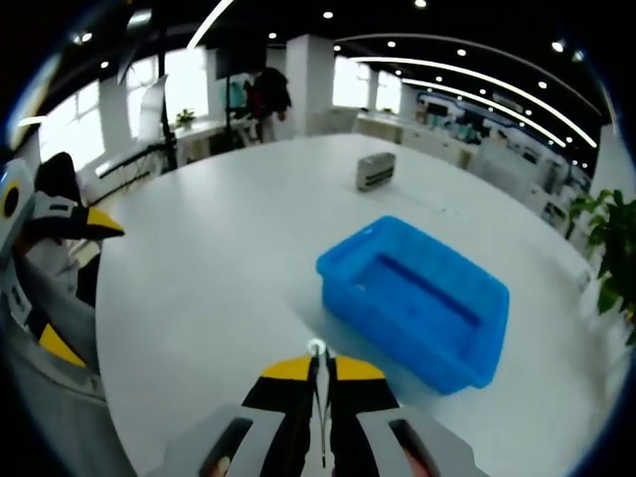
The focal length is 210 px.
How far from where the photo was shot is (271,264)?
24.0cm

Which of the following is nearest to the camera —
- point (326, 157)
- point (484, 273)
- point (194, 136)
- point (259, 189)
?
point (484, 273)

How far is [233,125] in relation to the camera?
1.578m

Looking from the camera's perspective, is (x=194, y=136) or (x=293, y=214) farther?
(x=194, y=136)

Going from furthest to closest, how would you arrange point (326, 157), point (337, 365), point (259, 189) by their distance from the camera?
point (326, 157), point (259, 189), point (337, 365)

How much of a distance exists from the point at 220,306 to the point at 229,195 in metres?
0.260

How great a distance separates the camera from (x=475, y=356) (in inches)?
5.30

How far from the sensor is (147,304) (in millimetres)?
177

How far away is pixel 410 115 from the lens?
457.9cm

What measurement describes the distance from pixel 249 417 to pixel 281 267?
0.636ft

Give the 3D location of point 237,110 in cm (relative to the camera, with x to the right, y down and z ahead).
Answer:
(-67.1, -114.7, 130.7)

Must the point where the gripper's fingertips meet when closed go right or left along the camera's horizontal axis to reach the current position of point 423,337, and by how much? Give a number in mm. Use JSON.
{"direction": "right", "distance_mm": 67}

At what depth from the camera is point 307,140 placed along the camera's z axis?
0.777 metres

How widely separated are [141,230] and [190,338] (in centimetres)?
27.4

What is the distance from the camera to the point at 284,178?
1.439 ft

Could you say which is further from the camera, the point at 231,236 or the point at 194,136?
the point at 194,136

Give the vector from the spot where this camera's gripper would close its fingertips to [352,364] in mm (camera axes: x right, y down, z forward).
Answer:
(11, -8, -34)

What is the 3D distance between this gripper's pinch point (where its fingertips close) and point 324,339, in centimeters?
5.1

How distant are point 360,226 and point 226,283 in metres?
0.203

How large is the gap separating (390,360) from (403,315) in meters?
0.050

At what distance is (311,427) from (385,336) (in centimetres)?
9.2

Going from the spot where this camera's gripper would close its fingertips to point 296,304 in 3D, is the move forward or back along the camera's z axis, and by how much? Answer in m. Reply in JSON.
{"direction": "forward", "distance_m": 0.075}

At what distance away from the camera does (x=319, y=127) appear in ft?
4.689

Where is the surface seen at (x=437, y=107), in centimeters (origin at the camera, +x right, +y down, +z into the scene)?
(261.8, -326.3, 331.8)

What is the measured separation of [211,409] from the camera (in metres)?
0.114

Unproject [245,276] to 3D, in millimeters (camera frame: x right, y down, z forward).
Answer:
(-83, 26, 223)
